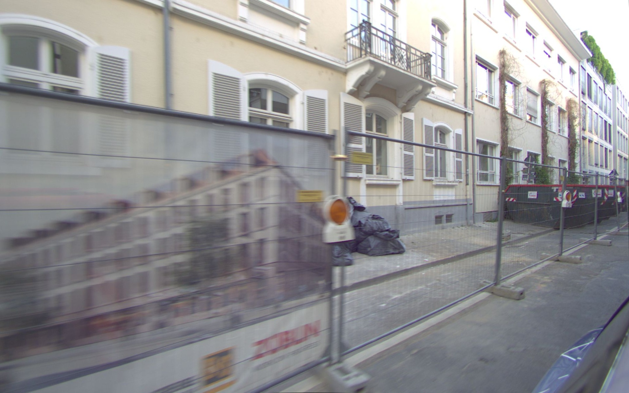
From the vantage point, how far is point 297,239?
696cm

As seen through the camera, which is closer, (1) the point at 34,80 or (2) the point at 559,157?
(1) the point at 34,80

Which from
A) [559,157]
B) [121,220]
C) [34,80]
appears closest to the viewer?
[34,80]

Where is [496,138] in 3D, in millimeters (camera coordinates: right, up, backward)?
(9531, 2683, -16643)

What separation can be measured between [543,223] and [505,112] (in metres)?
6.12

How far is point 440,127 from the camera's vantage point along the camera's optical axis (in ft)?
42.8

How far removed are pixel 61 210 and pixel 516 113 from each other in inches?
861

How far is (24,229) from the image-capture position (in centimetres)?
146

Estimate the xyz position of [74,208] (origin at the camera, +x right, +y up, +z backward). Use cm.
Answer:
(-113, -7, -156)

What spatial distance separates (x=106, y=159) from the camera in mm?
1642

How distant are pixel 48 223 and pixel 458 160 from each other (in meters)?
14.2

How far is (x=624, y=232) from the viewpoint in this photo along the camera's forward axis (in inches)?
452

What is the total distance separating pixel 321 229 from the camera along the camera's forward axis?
7652 mm

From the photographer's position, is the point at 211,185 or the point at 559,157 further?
the point at 559,157

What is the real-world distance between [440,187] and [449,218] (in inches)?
57.5

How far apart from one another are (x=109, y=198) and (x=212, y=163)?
1.91 feet

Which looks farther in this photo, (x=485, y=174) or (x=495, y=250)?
(x=485, y=174)

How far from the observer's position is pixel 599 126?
115 ft

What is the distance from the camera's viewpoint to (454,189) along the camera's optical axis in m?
13.3

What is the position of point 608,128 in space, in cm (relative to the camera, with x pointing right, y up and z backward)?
(3415, 705, -3726)

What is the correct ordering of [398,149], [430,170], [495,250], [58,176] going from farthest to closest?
[430,170] → [398,149] → [495,250] → [58,176]

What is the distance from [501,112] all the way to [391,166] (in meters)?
10.1

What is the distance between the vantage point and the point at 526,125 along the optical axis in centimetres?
1955
